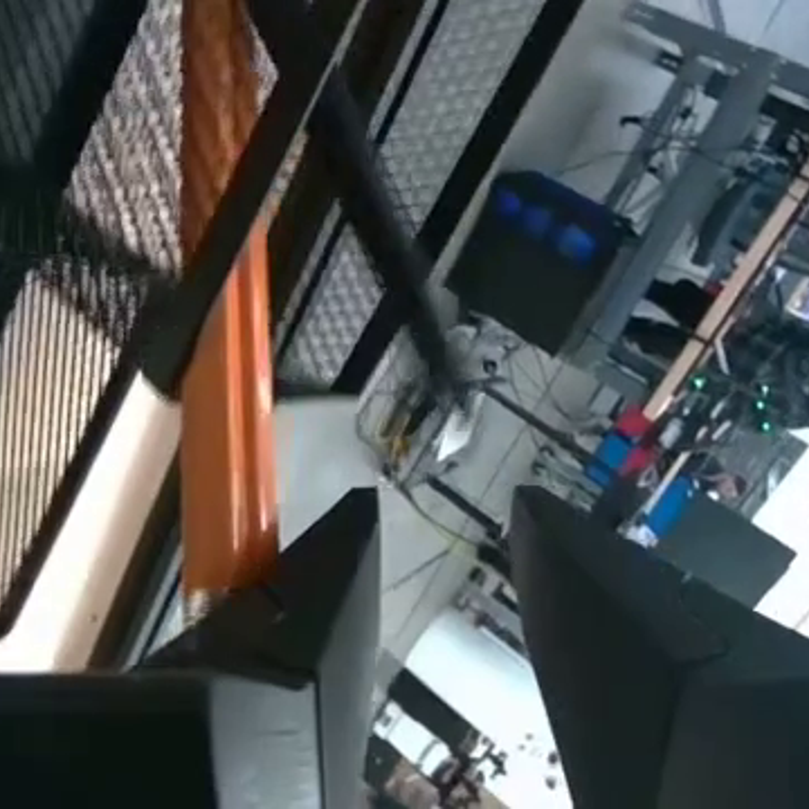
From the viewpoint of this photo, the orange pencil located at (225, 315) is 90 millimeters away.
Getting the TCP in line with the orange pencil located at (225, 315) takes 31 millimeters to the left and 34 millimeters up.
